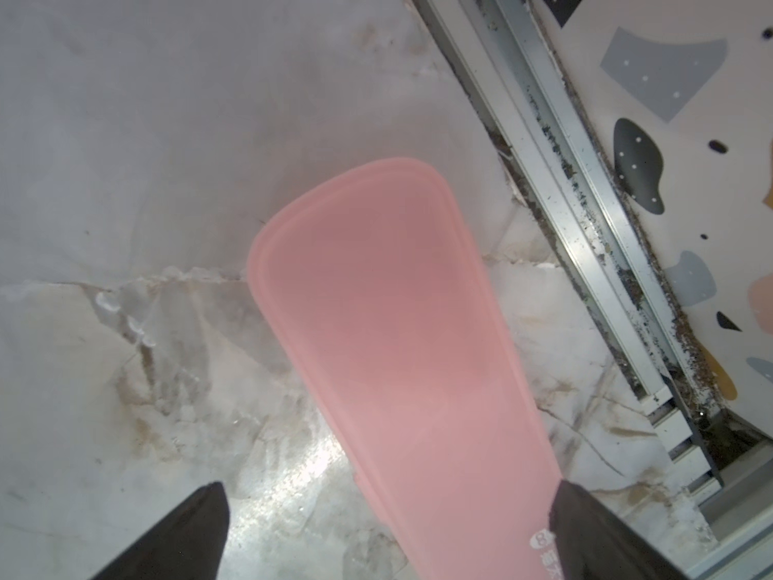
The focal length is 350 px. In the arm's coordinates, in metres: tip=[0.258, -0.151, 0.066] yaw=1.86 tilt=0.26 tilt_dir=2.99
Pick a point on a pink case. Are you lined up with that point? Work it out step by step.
Pink case: pixel (373, 294)
Spot straight below the gripper: (383, 425)
Error right in the picture ≈ -0.003 m
Error up in the picture ≈ 0.048 m
Picture right, in the arm's axes = (cos(yaw), sin(yaw)) = (cos(1.86), sin(1.86)) = (-0.285, 0.958)
Picture up, in the arm's axes = (-sin(yaw), cos(yaw)) = (-0.958, -0.285)
Move = error right × picture right + error up × picture up = -0.003 × (-0.285, 0.958) + 0.048 × (-0.958, -0.285) = (-0.045, -0.017) m
New position = tip + move = (0.258, -0.151) + (-0.045, -0.017) = (0.213, -0.168) m
Distance to move = √((-0.045)² + (-0.017)²) = 0.048 m
Lined up (within 0.02 m)? 0.048 ≥ 0.02, so no
